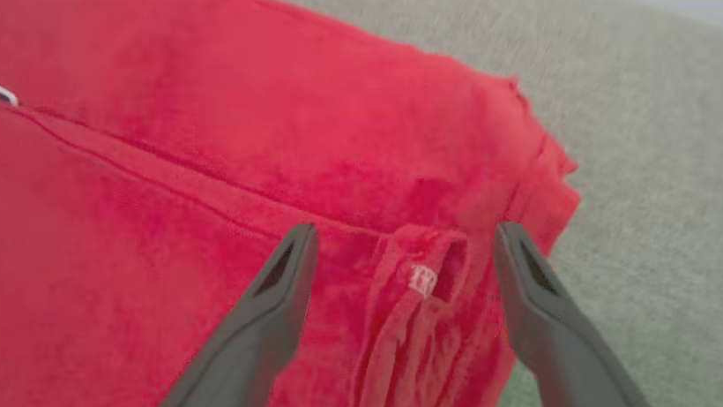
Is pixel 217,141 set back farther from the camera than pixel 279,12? Nope
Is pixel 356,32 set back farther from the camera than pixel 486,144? Yep
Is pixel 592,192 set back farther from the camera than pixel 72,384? Yep
